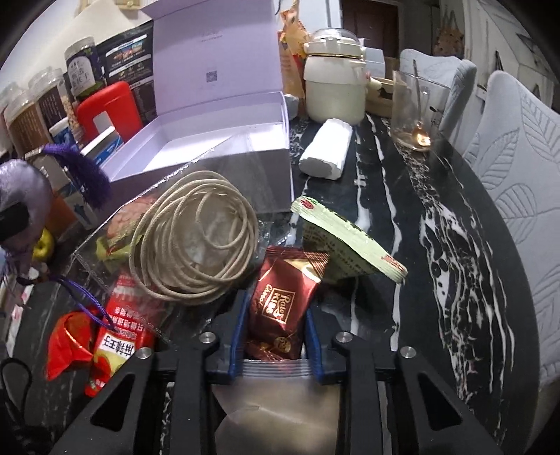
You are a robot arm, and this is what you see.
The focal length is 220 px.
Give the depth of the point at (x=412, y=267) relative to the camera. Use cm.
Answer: The camera is 13.4 cm from the point at (x=412, y=267).
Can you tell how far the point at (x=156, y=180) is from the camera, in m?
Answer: Its depth is about 0.154 m.
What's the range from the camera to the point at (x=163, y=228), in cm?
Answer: 9.5 cm from the camera.
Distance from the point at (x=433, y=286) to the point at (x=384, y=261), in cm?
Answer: 6.6 cm
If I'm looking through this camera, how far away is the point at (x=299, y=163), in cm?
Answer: 20.9 cm from the camera.
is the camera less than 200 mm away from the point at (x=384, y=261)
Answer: Yep
